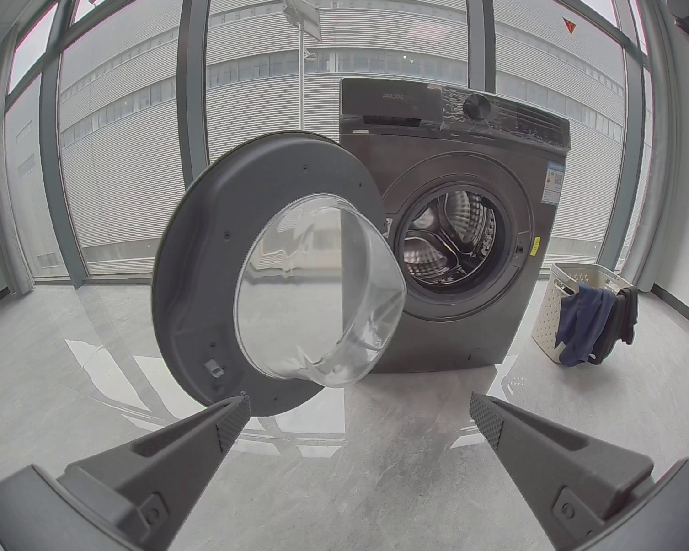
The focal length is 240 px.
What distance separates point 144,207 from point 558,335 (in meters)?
2.213

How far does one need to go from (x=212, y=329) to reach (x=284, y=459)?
1.625ft

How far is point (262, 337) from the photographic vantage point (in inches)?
11.66

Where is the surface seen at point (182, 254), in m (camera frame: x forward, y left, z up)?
(0.202, 0.154, 0.020)

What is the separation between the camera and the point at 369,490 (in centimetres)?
43.6

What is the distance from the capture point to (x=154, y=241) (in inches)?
52.00

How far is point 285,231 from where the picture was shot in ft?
0.939

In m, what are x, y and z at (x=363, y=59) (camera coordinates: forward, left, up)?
(0.910, -0.080, 1.050)

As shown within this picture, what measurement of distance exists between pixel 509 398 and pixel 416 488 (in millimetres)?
433

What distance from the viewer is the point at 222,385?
25.9 centimetres

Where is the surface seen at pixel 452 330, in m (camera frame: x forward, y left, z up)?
(0.667, -0.324, -0.165)

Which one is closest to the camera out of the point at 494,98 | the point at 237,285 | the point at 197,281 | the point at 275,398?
the point at 197,281

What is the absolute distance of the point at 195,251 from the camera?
20.7 centimetres

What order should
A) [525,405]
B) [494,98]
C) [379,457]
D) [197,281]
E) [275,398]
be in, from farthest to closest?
[525,405] → [379,457] → [494,98] → [275,398] → [197,281]

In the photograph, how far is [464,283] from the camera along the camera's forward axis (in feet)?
2.043

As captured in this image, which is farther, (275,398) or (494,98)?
(494,98)

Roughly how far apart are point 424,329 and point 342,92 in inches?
25.04

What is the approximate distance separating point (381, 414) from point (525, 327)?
830mm

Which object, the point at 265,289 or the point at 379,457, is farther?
the point at 379,457

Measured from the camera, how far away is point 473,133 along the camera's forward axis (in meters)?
0.425

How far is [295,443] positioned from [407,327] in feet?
1.480

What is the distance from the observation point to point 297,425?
60.4 cm
